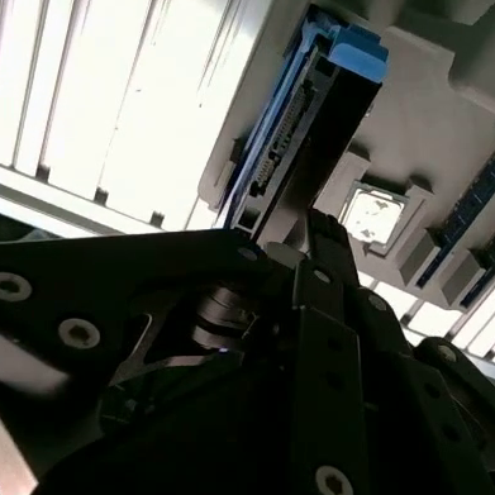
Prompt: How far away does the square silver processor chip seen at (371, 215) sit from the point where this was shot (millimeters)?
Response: ~319 millimeters

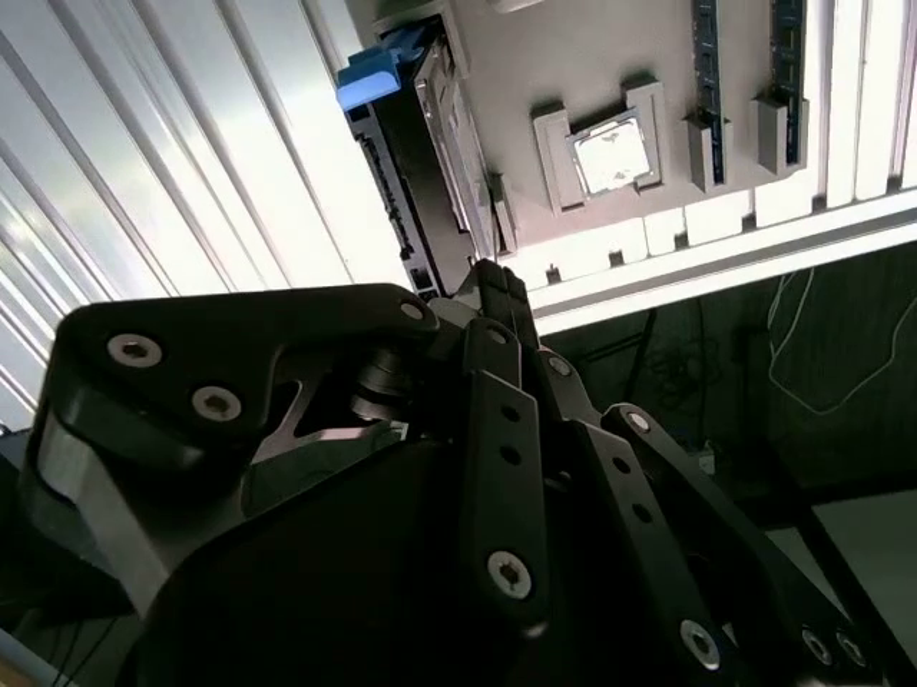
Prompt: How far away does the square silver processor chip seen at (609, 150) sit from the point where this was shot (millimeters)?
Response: ~295 millimeters

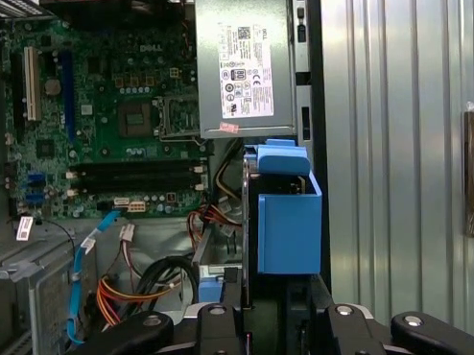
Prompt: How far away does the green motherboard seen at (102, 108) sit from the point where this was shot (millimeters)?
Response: ~452 millimeters

